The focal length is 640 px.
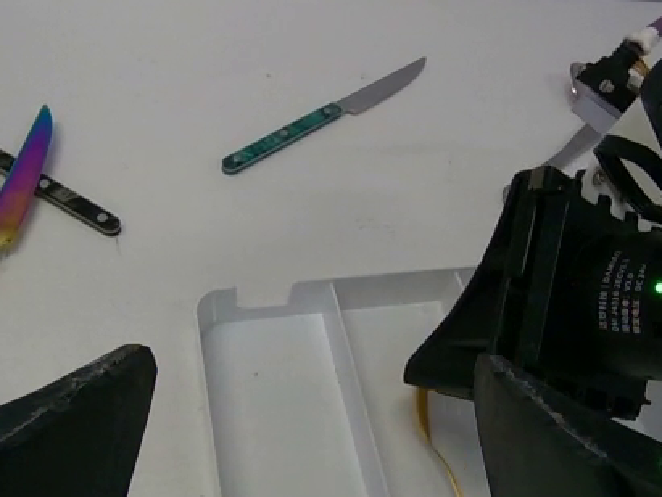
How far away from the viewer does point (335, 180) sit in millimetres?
467

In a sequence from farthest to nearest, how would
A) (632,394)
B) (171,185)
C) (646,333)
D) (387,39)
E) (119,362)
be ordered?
(387,39), (171,185), (632,394), (646,333), (119,362)

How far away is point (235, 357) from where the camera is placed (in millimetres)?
360

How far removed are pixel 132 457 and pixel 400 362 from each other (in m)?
0.256

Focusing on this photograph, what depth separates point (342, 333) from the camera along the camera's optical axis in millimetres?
370

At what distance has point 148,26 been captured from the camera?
545 millimetres

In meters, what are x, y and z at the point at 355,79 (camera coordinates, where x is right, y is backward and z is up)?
(0.020, -0.547, 0.142)

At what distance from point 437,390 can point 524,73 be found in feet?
1.308

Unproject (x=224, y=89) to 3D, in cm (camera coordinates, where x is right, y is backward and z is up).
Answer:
(-8.4, -51.1, 12.5)

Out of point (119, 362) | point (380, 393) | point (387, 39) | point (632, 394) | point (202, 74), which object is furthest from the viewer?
point (387, 39)

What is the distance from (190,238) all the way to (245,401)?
0.395 feet

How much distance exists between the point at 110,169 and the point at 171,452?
209 mm

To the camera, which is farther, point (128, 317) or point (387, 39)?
point (387, 39)

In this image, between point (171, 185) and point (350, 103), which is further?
point (350, 103)

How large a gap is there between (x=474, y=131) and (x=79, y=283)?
0.331 m

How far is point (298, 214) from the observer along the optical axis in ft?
1.445

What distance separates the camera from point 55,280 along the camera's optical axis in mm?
376

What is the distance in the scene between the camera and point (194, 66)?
1.711 ft

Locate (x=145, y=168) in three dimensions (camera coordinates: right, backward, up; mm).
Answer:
(-128, -444, 55)

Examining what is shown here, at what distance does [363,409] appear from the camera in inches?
13.32

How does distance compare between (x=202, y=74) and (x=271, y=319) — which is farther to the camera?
(x=202, y=74)

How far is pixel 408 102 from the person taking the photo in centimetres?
54.0

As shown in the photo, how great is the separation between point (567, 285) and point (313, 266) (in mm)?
202
